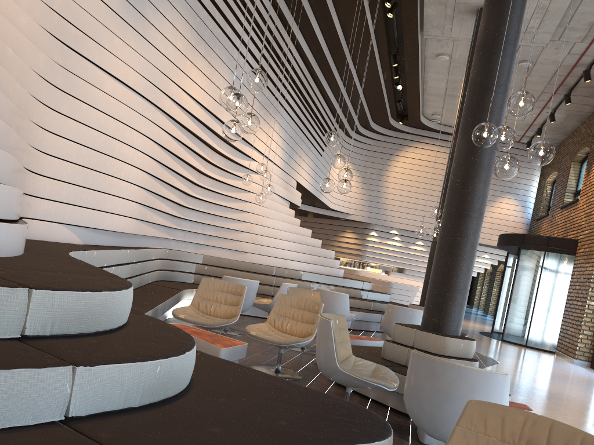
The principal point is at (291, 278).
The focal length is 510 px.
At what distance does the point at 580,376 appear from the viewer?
8.95 metres

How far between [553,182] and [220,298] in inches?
600

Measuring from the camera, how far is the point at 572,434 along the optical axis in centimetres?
175

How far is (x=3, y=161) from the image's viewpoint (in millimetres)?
2708

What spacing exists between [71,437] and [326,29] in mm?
10035

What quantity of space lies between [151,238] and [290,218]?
391 cm

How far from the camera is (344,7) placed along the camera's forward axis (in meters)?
9.26

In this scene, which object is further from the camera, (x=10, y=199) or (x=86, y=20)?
(x=86, y=20)

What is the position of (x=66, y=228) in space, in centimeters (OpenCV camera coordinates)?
(-202, -45, 460)

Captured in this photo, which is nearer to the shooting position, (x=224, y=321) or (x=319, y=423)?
(x=319, y=423)

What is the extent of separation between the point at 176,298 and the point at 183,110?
2.43m

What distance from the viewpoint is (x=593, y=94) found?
468 inches

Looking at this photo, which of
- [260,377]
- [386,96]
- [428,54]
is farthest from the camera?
[386,96]

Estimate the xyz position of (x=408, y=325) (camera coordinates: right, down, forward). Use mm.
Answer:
(1132, 459, 4925)

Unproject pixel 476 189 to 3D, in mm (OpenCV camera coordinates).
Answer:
(1700, -808, 4687)

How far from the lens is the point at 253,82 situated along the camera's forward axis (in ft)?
12.4

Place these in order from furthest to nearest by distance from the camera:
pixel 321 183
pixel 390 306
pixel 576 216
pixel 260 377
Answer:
pixel 576 216 → pixel 390 306 → pixel 321 183 → pixel 260 377

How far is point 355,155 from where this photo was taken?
1670 centimetres

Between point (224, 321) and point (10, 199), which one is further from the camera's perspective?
point (224, 321)

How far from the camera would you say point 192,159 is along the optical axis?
7.11 m

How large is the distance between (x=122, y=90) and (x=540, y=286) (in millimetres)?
10934

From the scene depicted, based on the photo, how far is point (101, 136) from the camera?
480 cm

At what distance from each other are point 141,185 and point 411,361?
3950mm
